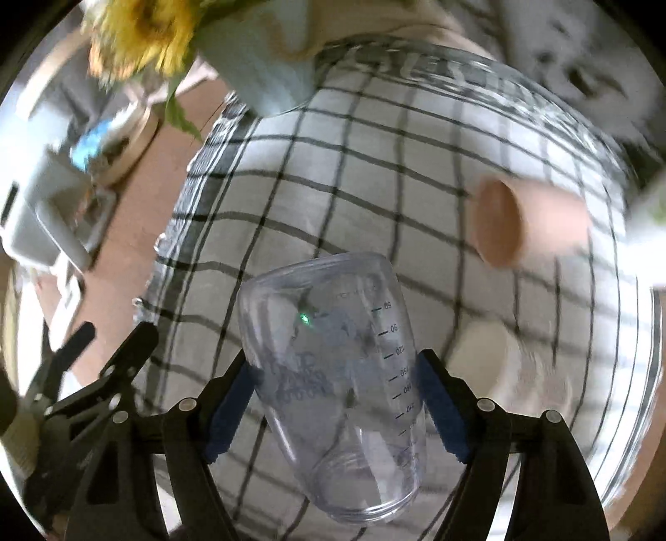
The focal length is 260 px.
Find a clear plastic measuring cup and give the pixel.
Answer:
(337, 374)

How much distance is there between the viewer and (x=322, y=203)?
0.734 feet

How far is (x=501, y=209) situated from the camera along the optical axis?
15.8 cm

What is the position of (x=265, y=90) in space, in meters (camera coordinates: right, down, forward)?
(-0.075, -0.208, 0.207)

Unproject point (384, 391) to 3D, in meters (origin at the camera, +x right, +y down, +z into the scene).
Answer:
(0.018, 0.041, 0.092)

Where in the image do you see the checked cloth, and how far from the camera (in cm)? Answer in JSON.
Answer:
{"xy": [333, 199], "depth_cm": 22.3}

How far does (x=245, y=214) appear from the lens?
9.13 inches

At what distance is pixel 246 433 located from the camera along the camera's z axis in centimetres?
19.0

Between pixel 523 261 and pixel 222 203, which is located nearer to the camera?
pixel 523 261

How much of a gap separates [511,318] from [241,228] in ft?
0.848

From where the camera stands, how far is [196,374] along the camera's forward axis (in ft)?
0.676

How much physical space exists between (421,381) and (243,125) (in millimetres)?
335

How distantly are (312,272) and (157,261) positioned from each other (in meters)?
0.241

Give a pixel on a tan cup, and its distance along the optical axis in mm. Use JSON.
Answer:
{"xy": [528, 220], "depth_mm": 126}

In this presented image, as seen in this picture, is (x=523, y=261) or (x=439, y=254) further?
(x=439, y=254)

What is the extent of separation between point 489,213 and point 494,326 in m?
0.089

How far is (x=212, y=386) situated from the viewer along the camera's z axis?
8.0 cm

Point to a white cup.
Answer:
[491, 362]

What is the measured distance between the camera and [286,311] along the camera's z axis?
0.310 feet

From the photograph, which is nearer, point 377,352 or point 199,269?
point 377,352

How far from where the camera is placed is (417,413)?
0.096 metres
